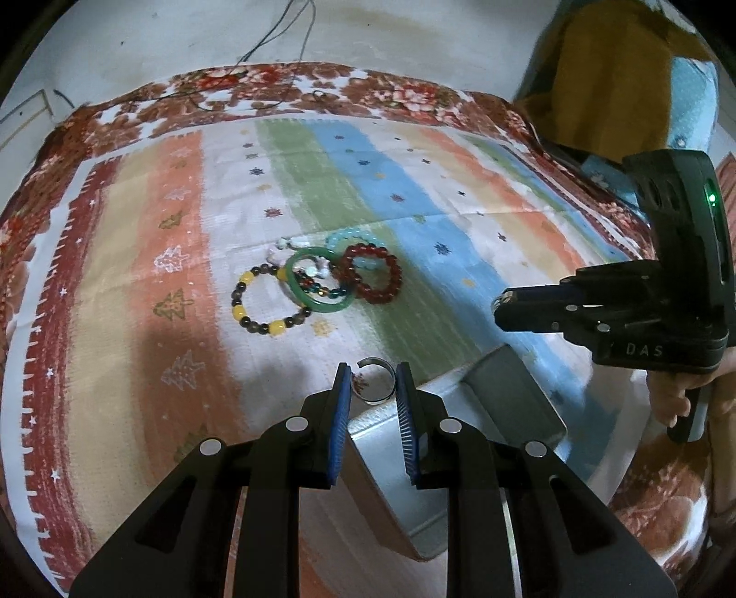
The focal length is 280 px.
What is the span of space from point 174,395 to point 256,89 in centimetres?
84.3

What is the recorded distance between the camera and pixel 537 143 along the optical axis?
3.157 feet

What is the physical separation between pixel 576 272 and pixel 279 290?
0.26 meters

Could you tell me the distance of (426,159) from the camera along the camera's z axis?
0.54 metres

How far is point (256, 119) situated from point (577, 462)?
81.5 cm

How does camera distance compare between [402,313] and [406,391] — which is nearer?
[406,391]

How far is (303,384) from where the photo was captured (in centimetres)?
21.2

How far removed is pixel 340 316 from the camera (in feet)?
0.86

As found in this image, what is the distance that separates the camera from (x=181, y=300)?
22.6cm

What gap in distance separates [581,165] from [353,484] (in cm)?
138.7

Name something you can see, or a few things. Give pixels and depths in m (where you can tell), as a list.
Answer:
- empty tin (506, 396): 0.206 m
- silver ring (375, 382)

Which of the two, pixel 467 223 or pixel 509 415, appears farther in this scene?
pixel 467 223

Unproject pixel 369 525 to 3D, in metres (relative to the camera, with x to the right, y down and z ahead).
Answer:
(-0.002, 0.155, 0.153)

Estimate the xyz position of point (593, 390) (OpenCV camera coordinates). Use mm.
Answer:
(286, 112, 270)

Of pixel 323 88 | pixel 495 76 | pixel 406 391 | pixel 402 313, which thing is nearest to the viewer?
pixel 406 391

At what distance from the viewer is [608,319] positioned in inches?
4.03

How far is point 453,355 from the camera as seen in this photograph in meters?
0.27

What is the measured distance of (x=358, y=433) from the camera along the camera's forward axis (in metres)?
0.20
